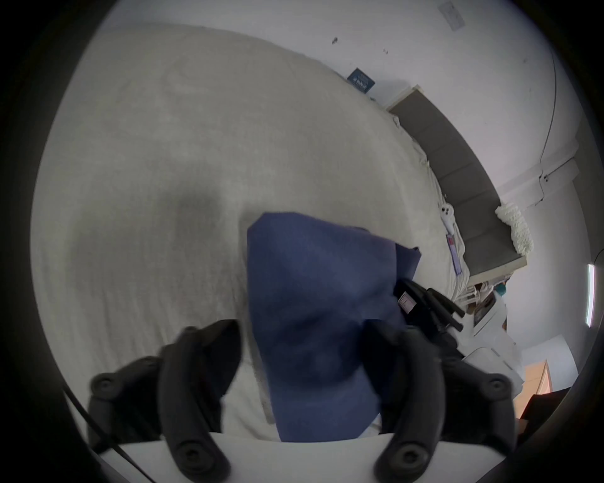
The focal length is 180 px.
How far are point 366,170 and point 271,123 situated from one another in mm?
187

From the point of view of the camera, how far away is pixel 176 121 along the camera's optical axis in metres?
0.120

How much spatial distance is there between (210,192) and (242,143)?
7.0cm

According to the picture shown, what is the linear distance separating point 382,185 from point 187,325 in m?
0.358

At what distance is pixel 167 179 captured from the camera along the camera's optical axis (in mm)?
107

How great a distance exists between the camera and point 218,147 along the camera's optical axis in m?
0.141

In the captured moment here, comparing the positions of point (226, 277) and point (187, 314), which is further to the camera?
point (226, 277)

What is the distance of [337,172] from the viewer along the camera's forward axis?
9.25 inches

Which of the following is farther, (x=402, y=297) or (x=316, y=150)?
(x=316, y=150)

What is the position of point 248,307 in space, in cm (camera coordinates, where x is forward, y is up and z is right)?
(11.6, -4.6, -3.8)

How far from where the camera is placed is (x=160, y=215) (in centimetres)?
9.8

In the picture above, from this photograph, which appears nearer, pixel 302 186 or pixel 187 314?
pixel 187 314

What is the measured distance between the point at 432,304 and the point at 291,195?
0.197m

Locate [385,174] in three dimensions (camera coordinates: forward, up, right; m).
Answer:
(0.345, 0.146, 0.181)

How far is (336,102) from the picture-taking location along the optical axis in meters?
0.359

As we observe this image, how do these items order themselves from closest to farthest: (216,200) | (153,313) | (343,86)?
(153,313) < (216,200) < (343,86)

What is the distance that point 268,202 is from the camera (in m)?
0.155

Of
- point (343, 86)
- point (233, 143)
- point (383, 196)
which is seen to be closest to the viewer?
point (233, 143)

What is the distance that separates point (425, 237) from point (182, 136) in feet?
1.650

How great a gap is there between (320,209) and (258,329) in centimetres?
13.4

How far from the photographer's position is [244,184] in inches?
5.77

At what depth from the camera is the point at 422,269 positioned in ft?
1.040

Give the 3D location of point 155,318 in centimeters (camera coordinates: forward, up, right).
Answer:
(7.8, -4.7, -9.1)
